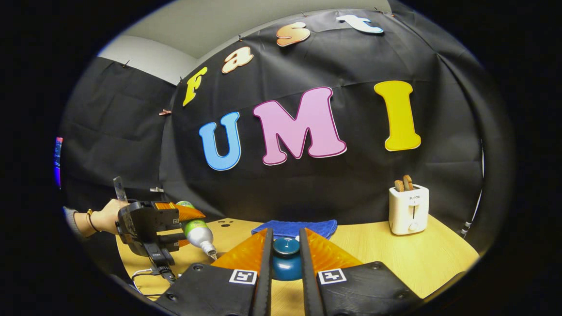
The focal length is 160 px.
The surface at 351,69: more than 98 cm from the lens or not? no
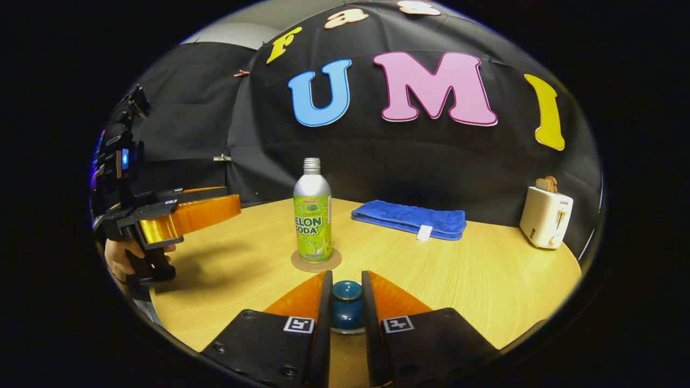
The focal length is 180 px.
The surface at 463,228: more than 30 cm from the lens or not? yes
